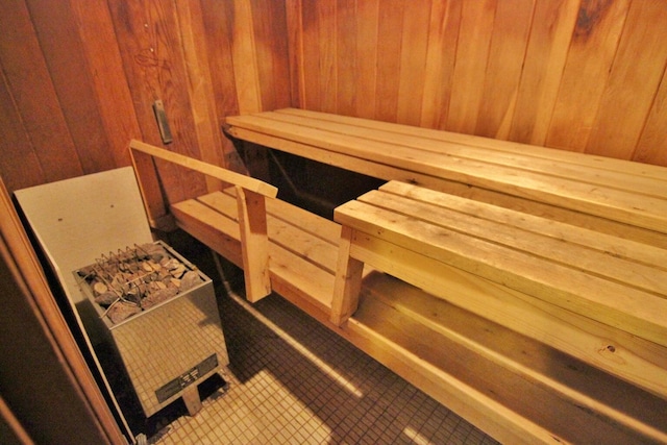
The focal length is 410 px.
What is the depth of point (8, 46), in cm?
139.3
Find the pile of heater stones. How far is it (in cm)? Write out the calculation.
Pixel: (137, 279)
Endpoints: (90, 288), (197, 272)
Apparent size = √((197 − 90)² + (288 − 272)²) = 108 px
Physical size ≈ 41.6 cm
Distance from the camera = focal length × physical size ÷ apparent size = 410 × 41.6 ÷ 108 = 157.9 cm
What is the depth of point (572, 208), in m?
1.127
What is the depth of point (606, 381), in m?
1.066
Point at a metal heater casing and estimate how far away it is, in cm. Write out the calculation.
Pixel: (166, 341)
Endpoints: (116, 349), (220, 330)
Apparent size = √((220 − 116)² + (349 − 330)²) = 106 px
Physical size ≈ 38.1 cm
Distance from the camera = focal length × physical size ÷ apparent size = 410 × 38.1 ÷ 106 = 147.4 cm
